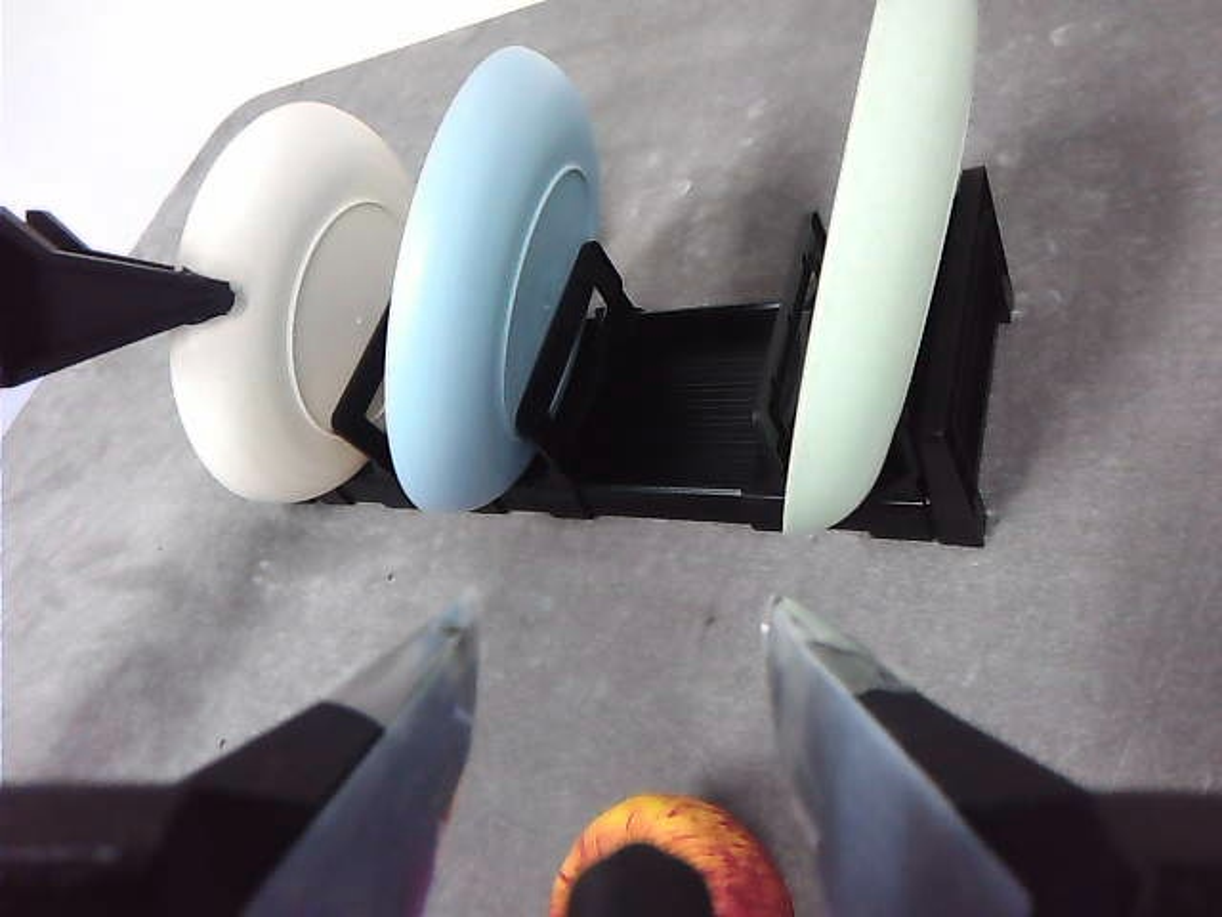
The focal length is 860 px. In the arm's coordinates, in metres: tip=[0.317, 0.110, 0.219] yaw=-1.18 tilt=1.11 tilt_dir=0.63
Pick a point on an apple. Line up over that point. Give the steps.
Apple: pixel (745, 864)
Going straight down, the gripper lands at: (888, 911)
Gap right in the image ≈ -0.033 m
Gap up in the image ≈ 0.007 m
Image right, in the arm's axes = (cos(yaw), sin(yaw)) = (cos(-1.18), sin(-1.18)) = (0.381, -0.925)
Image up, in the arm's axes = (-sin(yaw), cos(yaw)) = (0.925, 0.381)
Move = gap right × image right + gap up × image up = -0.033 × (0.381, -0.925) + 0.007 × (0.925, 0.381) = (-0.006, 0.033) m
New position = tip + move = (0.317, 0.110) + (-0.006, 0.033) = (0.311, 0.143) m
Distance to move = √((-0.006)² + 0.033²) = 0.034 m
Lined up already (within 0.02 m)? 0.034 ≥ 0.02, so no
